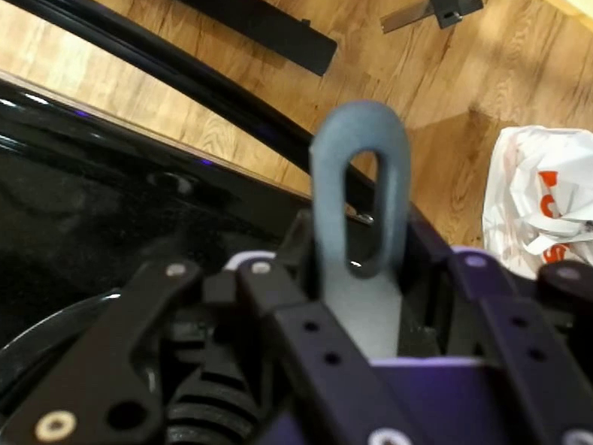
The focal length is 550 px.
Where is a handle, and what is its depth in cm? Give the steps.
Pixel: (363, 317)
Edges: (313, 232), (407, 229)
Size in pixels = √((407 − 313)² + (232 − 229)²) = 94 px
Real size ≈ 2.7 cm
Depth = focal length × real size ÷ size in pixels = 550 × 2.7 ÷ 94 = 15.8 cm
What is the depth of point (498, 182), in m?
1.347
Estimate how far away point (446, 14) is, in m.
0.510
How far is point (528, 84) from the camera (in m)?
1.415
